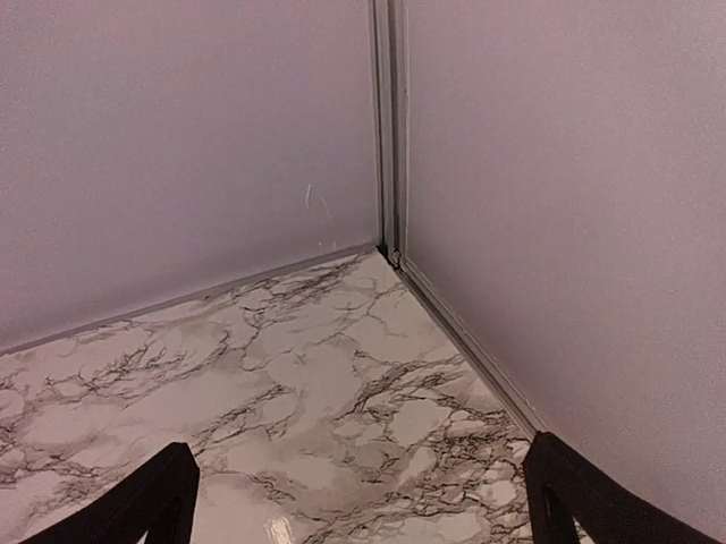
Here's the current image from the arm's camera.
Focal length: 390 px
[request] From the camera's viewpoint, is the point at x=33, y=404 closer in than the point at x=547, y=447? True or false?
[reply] False
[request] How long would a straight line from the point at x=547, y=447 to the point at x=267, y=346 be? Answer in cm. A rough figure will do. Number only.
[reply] 35
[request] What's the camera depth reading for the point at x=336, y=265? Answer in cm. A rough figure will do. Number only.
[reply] 52
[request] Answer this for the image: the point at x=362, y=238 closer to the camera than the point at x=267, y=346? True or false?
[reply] False
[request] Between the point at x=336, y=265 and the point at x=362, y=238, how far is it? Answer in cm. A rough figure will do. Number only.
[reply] 7
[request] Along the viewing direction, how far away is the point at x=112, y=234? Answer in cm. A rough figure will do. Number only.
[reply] 42
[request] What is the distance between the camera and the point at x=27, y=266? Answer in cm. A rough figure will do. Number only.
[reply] 39
